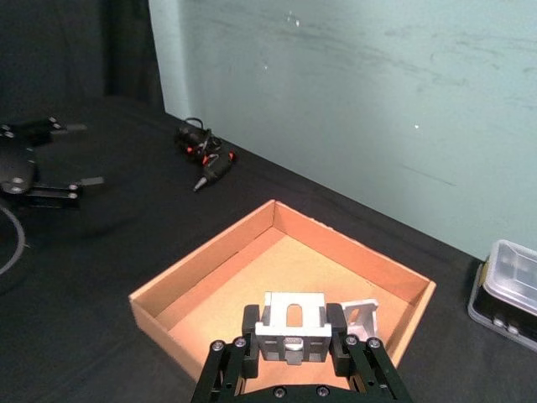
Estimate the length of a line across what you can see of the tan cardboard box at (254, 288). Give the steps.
True size ≈ 27.6 cm
Edges: (129, 297), (423, 276)
Size in pixels = √((423 - 129)² + (297 - 276)²) = 295 px
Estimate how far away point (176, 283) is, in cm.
31.6
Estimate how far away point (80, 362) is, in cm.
26.7
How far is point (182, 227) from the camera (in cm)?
41.4
